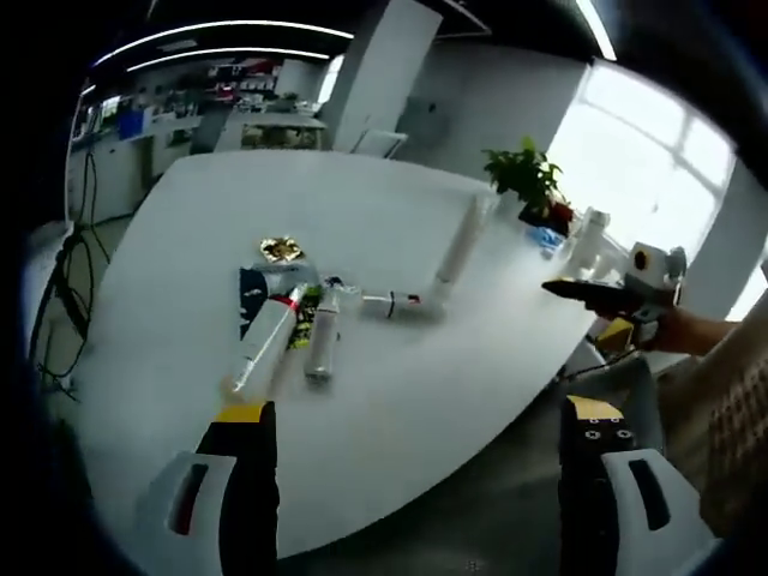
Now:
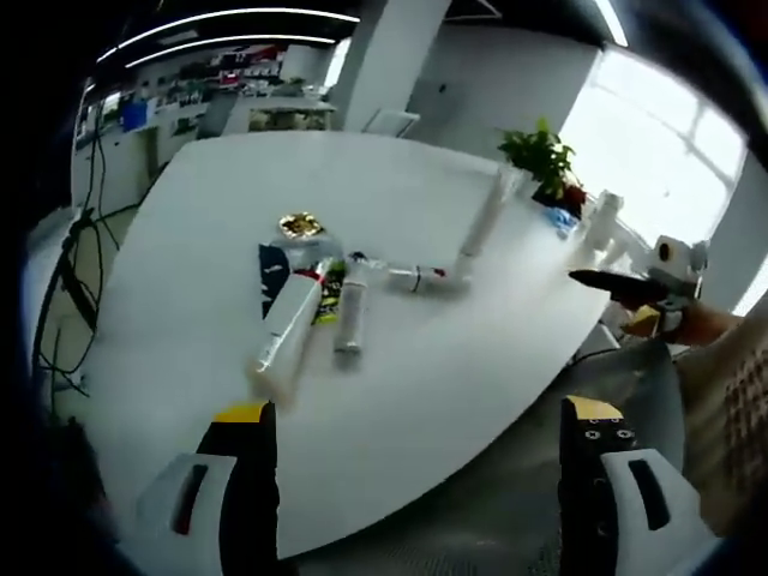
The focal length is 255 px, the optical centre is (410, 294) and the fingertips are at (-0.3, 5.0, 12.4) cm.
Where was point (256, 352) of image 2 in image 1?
[231, 373]
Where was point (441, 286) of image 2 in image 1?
[415, 312]
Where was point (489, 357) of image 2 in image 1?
[463, 381]
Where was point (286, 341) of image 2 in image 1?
[258, 365]
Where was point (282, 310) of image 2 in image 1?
[256, 334]
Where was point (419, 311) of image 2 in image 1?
[393, 337]
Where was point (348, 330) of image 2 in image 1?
[319, 356]
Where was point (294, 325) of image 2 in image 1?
[266, 350]
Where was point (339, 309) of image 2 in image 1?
[311, 334]
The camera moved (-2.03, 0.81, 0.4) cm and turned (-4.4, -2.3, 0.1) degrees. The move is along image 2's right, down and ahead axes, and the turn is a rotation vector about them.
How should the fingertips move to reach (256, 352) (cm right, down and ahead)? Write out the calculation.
In image 1: (231, 373)
Lens distortion: too large to triangulate
Depth by eye: about 17.4 cm
Right of the camera: about -12.4 cm
Down from the camera: about 4.6 cm
Offset = (right, down, depth) - fingertips = (-12.4, 4.6, 17.4) - (-0.3, 5.0, 12.4) = (-12.1, -0.4, 5.0) cm
Between the fingers? no
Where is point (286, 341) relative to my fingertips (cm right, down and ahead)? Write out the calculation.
In image 1: (258, 365)
Lens distortion: too large to triangulate
Depth by eye: about 19.2 cm
Right of the camera: about -10.4 cm
Down from the camera: about 3.9 cm
Offset = (right, down, depth) - fingertips = (-10.4, 3.9, 19.2) - (-0.3, 5.0, 12.4) = (-10.1, -1.1, 6.8) cm
Between the fingers? no
